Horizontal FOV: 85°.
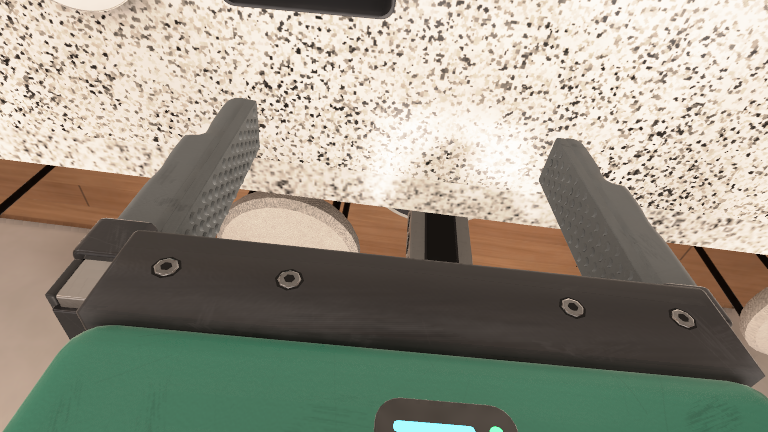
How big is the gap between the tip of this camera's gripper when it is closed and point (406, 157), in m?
0.39

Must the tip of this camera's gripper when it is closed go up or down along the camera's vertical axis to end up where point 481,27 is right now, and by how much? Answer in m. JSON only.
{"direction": "up", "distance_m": 0.166}

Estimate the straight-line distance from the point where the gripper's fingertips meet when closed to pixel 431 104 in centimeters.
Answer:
35.3

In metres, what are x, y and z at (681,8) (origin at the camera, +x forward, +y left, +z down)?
(0.410, -0.288, -0.201)

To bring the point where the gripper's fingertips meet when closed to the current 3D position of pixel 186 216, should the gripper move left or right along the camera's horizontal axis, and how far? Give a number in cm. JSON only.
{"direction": "left", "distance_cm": 5.6}

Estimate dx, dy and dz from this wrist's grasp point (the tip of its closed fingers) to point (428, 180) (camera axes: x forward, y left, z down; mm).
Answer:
(407, -52, -19)

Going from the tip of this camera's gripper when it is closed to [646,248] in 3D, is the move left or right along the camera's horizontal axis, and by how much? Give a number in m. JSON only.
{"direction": "right", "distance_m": 0.061}

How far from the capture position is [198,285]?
7.0cm

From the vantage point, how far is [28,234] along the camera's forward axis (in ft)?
6.87

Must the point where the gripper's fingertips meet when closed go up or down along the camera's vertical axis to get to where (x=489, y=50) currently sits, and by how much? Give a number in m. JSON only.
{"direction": "up", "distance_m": 0.148}

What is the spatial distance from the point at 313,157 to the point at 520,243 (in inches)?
64.46

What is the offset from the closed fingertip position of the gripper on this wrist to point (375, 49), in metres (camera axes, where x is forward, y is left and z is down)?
(0.297, 0.017, -0.152)

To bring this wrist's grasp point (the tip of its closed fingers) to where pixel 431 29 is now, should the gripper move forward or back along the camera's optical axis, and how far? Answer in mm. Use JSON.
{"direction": "forward", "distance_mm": 279}

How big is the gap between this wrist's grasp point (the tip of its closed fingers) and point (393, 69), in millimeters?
338

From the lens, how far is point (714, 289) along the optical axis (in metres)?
2.11

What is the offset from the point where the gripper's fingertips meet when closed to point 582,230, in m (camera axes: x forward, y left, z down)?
(-0.030, -0.054, 0.033)

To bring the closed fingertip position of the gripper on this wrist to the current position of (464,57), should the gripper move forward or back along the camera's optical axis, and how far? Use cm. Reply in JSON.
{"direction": "forward", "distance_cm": 29.5}

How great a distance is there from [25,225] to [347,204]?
5.660 feet

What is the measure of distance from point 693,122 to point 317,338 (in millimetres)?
572

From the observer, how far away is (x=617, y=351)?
0.229 feet
